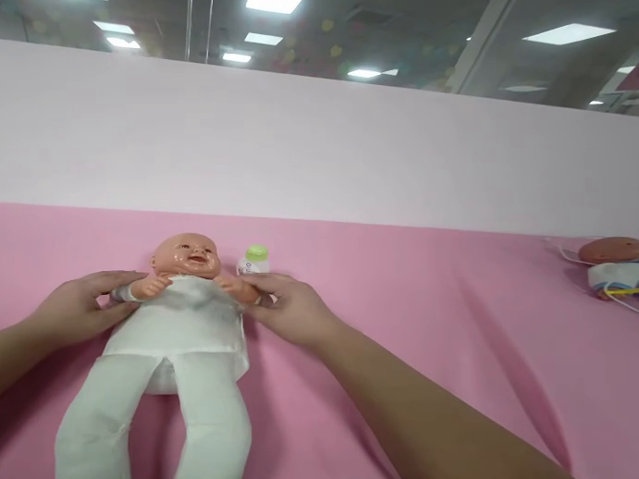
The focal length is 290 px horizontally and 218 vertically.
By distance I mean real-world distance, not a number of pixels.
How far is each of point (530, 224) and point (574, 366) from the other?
1049 millimetres

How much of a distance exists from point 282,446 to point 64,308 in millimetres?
289

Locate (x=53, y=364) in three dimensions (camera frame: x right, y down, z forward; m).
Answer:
(-0.310, 0.201, 0.271)

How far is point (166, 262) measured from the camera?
40.4cm

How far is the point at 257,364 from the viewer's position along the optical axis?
36.7 cm

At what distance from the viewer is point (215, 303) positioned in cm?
37.6

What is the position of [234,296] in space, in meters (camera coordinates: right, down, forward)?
(-0.102, 0.093, 0.347)

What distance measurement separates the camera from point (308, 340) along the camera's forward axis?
1.091ft

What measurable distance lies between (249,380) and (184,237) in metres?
0.28

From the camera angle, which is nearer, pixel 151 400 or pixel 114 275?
pixel 151 400

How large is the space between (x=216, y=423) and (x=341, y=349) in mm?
152

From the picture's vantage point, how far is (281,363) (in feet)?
1.24

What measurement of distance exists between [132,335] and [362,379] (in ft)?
0.81

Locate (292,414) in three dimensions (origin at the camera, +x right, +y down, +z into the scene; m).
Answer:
(-0.030, 0.246, 0.315)

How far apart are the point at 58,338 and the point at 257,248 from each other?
337 millimetres

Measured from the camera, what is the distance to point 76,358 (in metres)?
0.29

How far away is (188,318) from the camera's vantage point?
327mm

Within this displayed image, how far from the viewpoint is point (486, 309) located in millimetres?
676

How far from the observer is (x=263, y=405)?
1.027 ft
